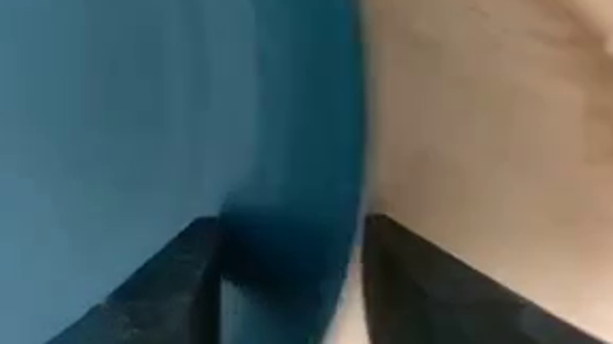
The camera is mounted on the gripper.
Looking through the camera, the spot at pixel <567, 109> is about 10cm away.
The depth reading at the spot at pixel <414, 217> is 12cm.
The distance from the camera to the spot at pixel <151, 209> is 12cm.
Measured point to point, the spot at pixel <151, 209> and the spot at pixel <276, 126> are 3cm apart.
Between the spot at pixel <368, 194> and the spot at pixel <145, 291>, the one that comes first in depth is the spot at pixel <145, 291>.
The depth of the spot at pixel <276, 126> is 11cm.
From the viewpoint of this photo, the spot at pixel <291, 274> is 11cm away.
